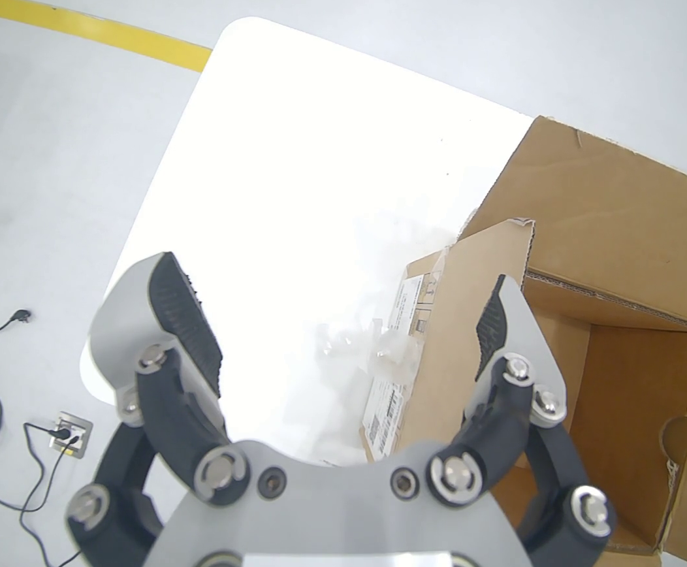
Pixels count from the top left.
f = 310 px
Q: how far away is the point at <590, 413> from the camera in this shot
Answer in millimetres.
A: 424 millimetres
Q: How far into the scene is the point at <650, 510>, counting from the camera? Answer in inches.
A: 12.1 inches
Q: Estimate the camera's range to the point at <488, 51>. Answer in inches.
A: 46.7 inches
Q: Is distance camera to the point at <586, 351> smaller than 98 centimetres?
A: yes
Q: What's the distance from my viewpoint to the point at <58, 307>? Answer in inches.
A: 38.2 inches
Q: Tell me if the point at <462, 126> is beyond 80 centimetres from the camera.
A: no
